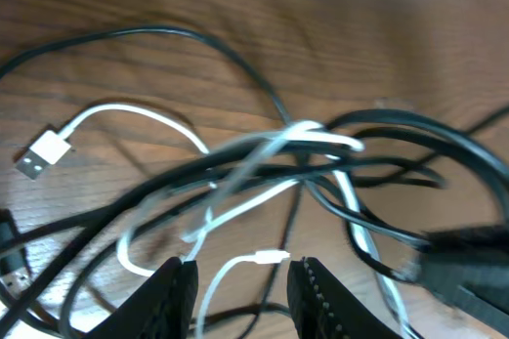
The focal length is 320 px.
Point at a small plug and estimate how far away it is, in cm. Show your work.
Position in the image: (49, 148)
Endpoints: (24, 173), (60, 137)
Apparent size = sqrt((60 - 24)**2 + (173 - 137)**2) = 51 px
True size ~ 2.6 cm
Depth = focal length * true size / apparent size = 320 * 2.6 / 51 = 16.3 cm
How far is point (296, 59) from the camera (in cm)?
26.9
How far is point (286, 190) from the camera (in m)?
0.284
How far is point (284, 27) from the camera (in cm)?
25.8
